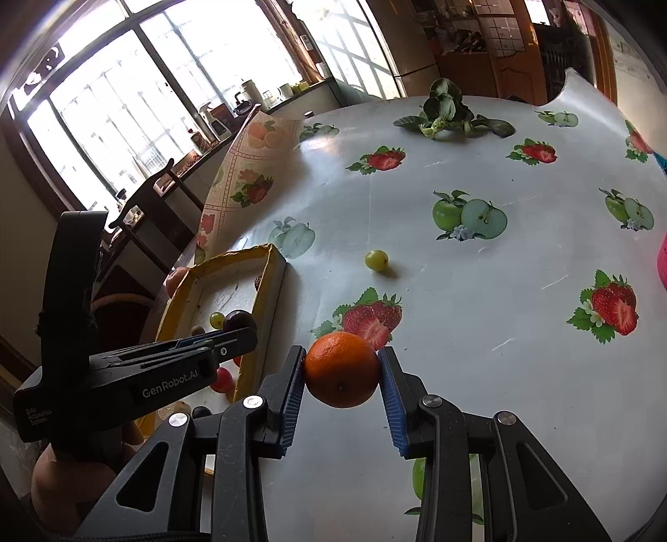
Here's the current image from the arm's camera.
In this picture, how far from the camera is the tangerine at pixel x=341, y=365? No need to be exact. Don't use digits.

one hundred three millimetres

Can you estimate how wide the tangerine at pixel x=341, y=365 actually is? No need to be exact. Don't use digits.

thirty-four millimetres

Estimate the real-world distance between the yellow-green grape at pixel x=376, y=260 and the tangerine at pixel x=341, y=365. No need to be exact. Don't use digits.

one hundred eighty-five millimetres

